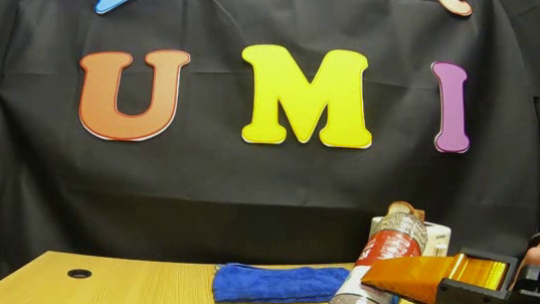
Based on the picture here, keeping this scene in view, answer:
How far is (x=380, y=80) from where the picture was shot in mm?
858

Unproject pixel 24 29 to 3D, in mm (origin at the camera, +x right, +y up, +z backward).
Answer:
(-736, 494, -749)

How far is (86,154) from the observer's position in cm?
71.6

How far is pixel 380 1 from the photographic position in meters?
0.92

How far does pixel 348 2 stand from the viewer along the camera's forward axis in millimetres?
903

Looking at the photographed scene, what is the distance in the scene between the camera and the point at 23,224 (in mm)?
668

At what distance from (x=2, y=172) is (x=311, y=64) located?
916mm

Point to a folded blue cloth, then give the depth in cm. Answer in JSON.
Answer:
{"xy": [276, 281], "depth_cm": 58.3}

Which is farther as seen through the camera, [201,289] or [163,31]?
[163,31]

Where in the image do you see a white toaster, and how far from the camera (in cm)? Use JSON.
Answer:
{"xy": [438, 234], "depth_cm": 60.1}

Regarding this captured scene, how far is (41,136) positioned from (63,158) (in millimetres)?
103

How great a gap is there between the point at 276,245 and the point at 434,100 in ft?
2.18

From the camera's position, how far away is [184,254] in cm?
72.4

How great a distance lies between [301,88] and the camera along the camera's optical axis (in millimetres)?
824

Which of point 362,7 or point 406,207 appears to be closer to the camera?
point 406,207

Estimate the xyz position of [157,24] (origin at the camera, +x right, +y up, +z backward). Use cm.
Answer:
(-29.4, 42.9, -82.9)

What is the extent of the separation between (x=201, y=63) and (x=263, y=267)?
1.983 feet

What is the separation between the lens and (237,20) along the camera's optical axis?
0.85 m

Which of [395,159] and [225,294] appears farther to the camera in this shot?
[395,159]
